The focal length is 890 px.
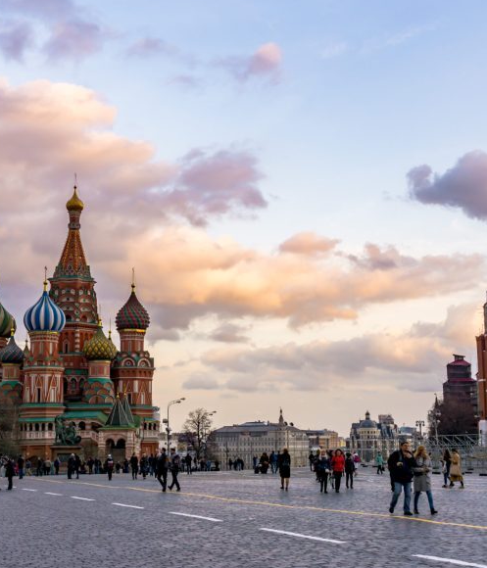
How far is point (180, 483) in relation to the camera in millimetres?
44364

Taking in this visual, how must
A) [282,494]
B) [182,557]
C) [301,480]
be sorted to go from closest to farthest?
[182,557] < [282,494] < [301,480]

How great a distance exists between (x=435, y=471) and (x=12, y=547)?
39.8 meters

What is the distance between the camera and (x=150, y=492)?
3415cm

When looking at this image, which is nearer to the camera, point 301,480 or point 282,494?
point 282,494

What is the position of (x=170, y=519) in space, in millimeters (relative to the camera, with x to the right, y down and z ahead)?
(-1601, 5209, 19744)

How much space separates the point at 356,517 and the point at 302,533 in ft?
12.1

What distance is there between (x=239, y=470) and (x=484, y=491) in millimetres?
48253

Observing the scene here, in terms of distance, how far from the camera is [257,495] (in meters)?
30.0

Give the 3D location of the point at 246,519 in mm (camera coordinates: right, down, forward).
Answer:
(64, 5077, 19232)

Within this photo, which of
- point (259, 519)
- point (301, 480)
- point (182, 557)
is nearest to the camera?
point (182, 557)

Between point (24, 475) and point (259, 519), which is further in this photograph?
point (24, 475)

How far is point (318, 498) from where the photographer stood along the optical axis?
88.9ft

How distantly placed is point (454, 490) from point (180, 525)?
52.2 ft

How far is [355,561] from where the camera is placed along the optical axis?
11.9 m

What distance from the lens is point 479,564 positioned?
11271 millimetres

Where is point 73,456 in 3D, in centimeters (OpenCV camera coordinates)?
(-1064, 1087, 5620)

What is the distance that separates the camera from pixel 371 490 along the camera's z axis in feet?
106

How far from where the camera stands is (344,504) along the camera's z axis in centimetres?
2391

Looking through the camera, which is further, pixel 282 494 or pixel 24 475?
pixel 24 475

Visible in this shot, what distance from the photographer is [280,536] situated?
15.4 m

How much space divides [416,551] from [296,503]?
12.2 meters

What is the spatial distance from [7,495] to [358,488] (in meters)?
13.5
